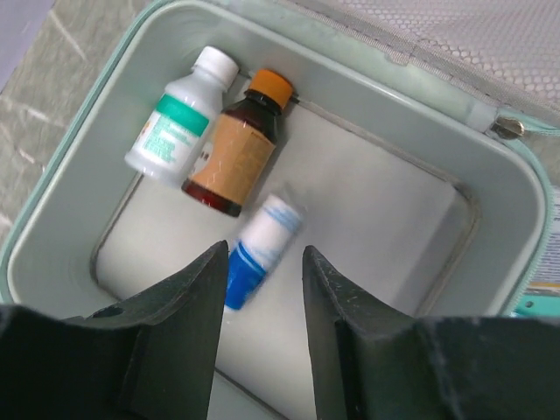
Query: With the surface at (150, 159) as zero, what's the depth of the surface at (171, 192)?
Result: about 4.4 centimetres
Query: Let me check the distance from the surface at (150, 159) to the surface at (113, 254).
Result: about 9.9 centimetres
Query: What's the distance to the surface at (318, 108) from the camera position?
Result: about 25.8 centimetres
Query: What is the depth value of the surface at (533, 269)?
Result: about 15.8 centimetres
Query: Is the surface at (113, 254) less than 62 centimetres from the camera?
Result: yes
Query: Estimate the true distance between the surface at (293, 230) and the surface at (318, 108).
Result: about 9.6 centimetres
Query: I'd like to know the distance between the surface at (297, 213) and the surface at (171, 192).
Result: about 10.6 centimetres
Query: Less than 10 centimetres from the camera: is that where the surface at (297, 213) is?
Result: no
